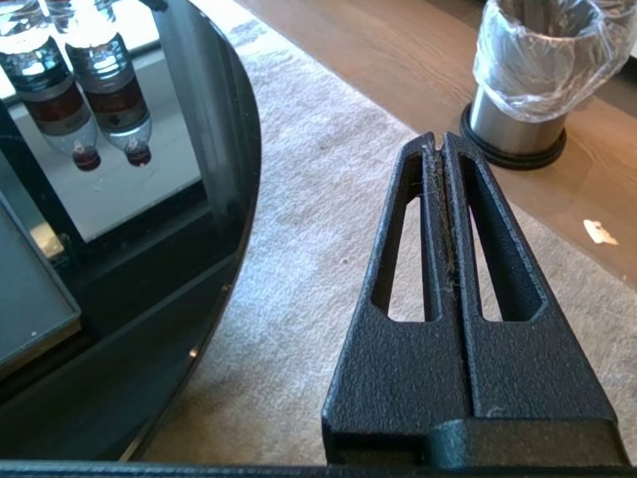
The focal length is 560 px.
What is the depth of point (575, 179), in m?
1.12
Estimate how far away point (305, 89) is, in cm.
126.5
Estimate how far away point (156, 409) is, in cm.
31.8
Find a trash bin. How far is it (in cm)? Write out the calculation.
Location: (531, 64)
Edge pixels: (476, 54), (604, 81)
Span in the image = √((604 - 476)² + (81 - 54)²) = 131 px
Physical span ≈ 23.7 cm
Depth = focal length · physical span / span in the image = 560 · 23.7 / 131 = 101.3 cm
